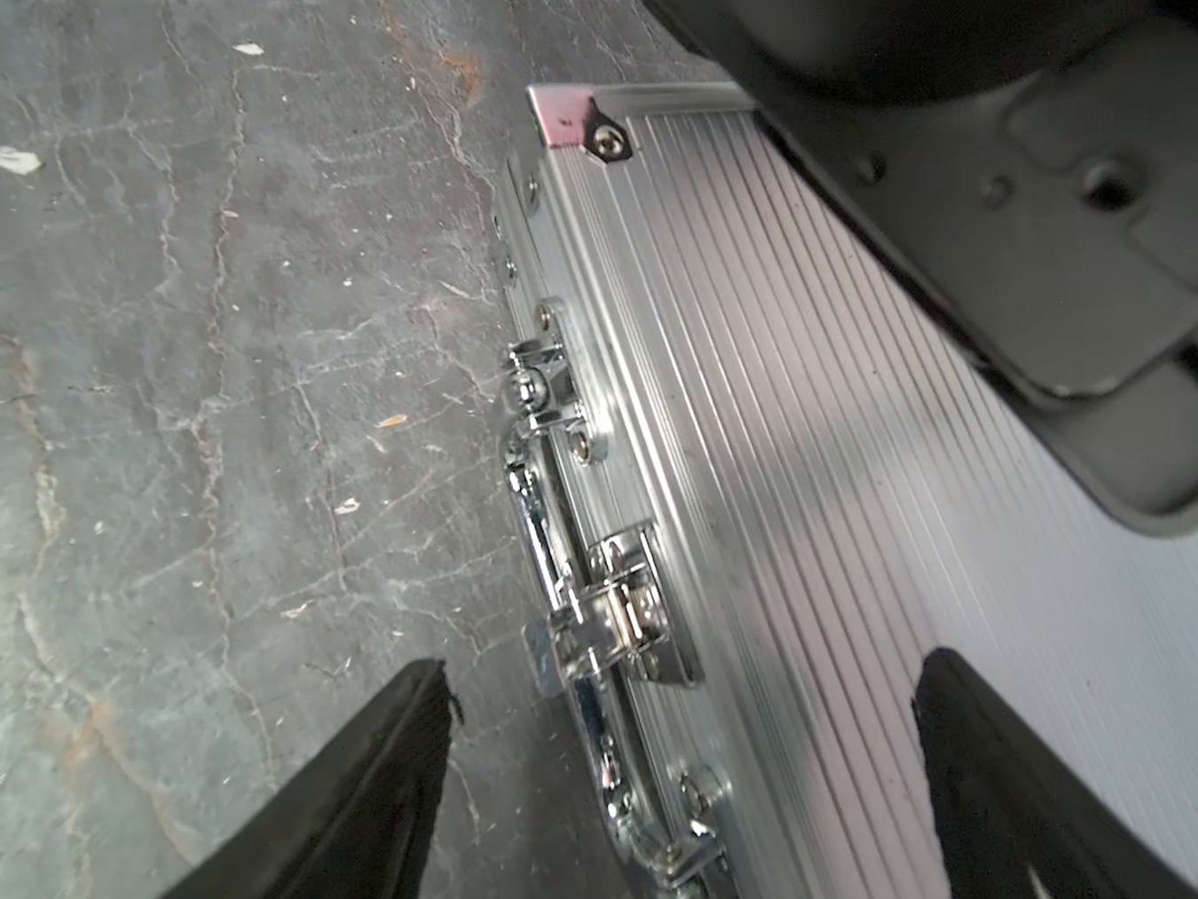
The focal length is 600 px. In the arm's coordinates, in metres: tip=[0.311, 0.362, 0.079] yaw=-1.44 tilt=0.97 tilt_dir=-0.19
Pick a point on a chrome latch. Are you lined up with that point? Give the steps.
Chrome latch: at (619, 616)
Going straight down, the gripper lands at: (580, 693)
Offset right in the image ≈ -0.004 m
Offset up in the image ≈ 0.014 m
Image right, in the arm's axes = (cos(yaw), sin(yaw)) = (cos(-1.44), sin(-1.44)) = (0.130, -0.991)
Image up, in the arm's axes = (-sin(yaw), cos(yaw)) = (0.991, 0.130)
Move = offset right × image right + offset up × image up = -0.004 × (0.130, -0.991) + 0.014 × (0.991, 0.130) = (0.013, 0.006) m
Target = tip + move = (0.311, 0.362) + (0.013, 0.006) = (0.324, 0.368) m
Length of the move = √(0.013² + 0.006²) = 0.014 m
Lined up (within 0.02 m)? 0.014 < 0.02, so yes
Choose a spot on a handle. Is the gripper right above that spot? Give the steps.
Handle: at (543, 517)
Going straight down, the gripper lands at: (580, 693)
Offset right in the image ≈ -0.013 m
Offset up in the image ≈ 0.038 m
Image right, in the arm's axes = (cos(yaw), sin(yaw)) = (cos(-1.44), sin(-1.44)) = (0.130, -0.991)
Image up, in the arm's axes = (-sin(yaw), cos(yaw)) = (0.991, 0.130)
Move = offset right × image right + offset up × image up = -0.013 × (0.130, -0.991) + 0.038 × (0.991, 0.130) = (0.036, 0.018) m
Target = tip + move = (0.311, 0.362) + (0.036, 0.018) = (0.347, 0.380) m
Length of the move = √(0.036² + 0.018²) = 0.040 m
Lined up (within 0.02 m)? 0.040 ≥ 0.02, so no
